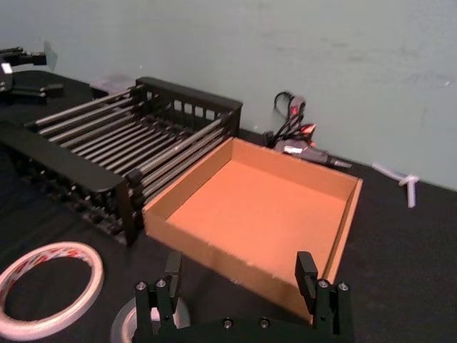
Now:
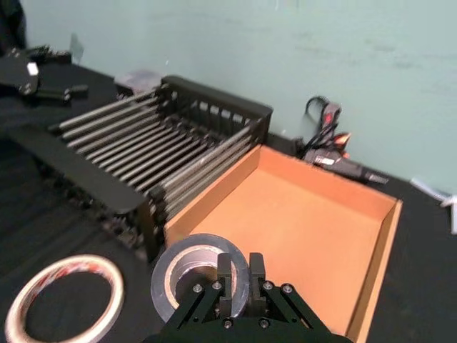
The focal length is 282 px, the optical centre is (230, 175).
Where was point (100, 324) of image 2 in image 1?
[79, 302]
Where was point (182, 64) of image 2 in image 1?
[156, 68]
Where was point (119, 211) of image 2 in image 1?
[97, 191]
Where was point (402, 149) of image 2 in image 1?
[362, 136]
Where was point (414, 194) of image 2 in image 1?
[376, 176]
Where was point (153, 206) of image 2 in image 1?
[131, 189]
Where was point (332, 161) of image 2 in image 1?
[300, 150]
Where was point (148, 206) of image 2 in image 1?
[125, 188]
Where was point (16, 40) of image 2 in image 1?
out of view
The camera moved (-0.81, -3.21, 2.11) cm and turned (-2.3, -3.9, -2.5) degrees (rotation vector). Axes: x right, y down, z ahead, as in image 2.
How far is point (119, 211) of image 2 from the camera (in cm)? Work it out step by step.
Match in image 1: (97, 191)
Lens distortion: small
Without the rotation = (97, 191) rotated by (2.3, 3.9, 2.5) degrees = (120, 174)
Parallax in y = 174 - 211 = -37 px
Pixels from centre = 174 - 175 = -1 px
Depth = (focal length * move down - pixels from centre * move ahead) / parallax = (282 * (-3.21) - (-1) * 2.11) / (-37) = (-905.22 - (-2.11)) / (-37) = -903.11 / (-37) = 24.4 cm
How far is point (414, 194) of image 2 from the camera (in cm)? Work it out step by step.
Match in image 1: (376, 176)
Lens distortion: small
Without the rotation = (376, 176) rotated by (2.3, 3.9, 2.5) degrees = (401, 172)
Parallax in y = 172 - 194 = -22 px
Pixels from centre = 172 - 175 = -3 px
Depth = (focal length * move down - pixels from centre * move ahead) / parallax = (282 * (-3.21) - (-3) * 2.11) / (-22) = (-905.22 - (-6.33)) / (-22) = -898.89 / (-22) = 40.9 cm
